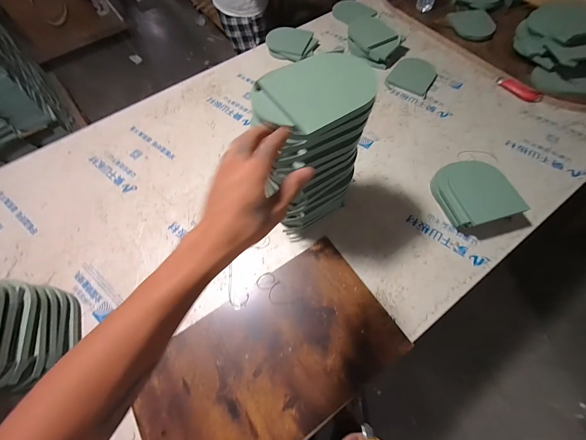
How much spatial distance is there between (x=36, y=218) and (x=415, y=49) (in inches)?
57.45

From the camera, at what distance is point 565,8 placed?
806 millimetres

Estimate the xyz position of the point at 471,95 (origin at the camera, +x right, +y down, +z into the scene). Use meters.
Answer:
(0.626, -0.438, 0.944)

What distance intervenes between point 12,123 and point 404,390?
7.291 ft

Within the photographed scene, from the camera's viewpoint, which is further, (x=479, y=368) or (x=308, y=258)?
(x=479, y=368)

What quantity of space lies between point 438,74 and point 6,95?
6.000 feet

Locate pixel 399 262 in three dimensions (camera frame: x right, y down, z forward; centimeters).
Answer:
(27.3, 11.0, 69.0)

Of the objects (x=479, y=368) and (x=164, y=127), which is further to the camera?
(x=479, y=368)

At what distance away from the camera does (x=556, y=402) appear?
1.313 metres

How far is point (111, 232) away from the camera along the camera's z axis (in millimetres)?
763

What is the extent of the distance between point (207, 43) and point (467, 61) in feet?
7.161

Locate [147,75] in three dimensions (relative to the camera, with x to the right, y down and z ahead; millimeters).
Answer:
(-1213, -1203, 2247)

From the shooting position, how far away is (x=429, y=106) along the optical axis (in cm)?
92.1

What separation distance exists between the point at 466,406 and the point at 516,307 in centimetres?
58.8

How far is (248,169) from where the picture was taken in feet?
0.873

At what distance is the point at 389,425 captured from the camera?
1.208 metres

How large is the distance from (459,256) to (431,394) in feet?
3.167

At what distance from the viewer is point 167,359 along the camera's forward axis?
2.007ft

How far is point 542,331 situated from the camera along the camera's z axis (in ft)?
4.638

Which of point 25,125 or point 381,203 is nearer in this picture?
point 381,203

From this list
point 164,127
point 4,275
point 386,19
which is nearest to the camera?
point 4,275

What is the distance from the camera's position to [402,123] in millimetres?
891

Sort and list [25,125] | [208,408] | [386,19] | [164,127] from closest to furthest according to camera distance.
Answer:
[208,408] < [164,127] < [386,19] < [25,125]
